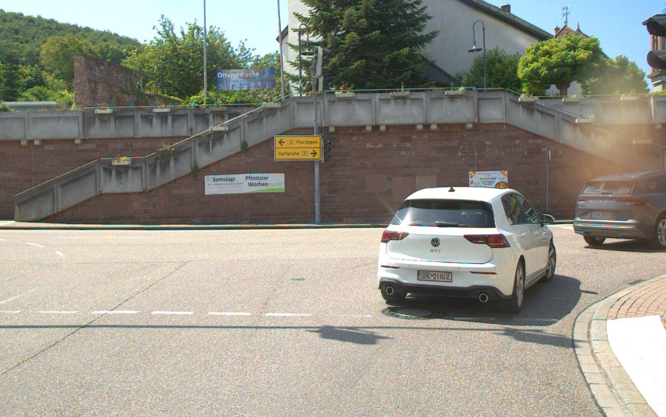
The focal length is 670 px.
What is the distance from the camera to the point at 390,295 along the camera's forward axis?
26.7 feet

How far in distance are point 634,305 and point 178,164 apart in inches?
940

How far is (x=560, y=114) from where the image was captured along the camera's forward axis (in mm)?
29366

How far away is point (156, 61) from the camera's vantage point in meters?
48.1

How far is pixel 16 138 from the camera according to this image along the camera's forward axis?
105 feet

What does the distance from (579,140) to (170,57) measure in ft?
98.7

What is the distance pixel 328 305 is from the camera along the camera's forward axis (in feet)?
27.5

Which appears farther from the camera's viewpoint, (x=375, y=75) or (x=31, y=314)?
(x=375, y=75)

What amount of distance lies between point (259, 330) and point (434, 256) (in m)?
2.17

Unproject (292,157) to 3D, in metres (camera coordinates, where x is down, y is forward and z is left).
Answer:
(-2.07, 28.81, 1.72)

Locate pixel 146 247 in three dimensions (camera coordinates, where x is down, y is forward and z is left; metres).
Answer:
(0.90, 16.49, 4.54)

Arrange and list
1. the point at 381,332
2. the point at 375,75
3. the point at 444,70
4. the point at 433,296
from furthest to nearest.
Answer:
the point at 444,70, the point at 375,75, the point at 433,296, the point at 381,332

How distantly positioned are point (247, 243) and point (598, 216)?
845cm

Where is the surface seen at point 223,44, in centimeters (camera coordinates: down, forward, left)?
(-1173, 5051, 824)

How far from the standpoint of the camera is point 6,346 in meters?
6.46

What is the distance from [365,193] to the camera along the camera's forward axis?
29.5m

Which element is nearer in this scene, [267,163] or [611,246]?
[611,246]

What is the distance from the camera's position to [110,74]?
40.0m

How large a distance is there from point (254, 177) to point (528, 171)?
12.0m

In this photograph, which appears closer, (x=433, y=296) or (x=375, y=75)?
(x=433, y=296)

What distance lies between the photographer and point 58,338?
675 cm

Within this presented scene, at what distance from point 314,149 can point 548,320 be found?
71.2 ft

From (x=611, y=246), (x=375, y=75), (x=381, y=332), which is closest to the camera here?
(x=381, y=332)
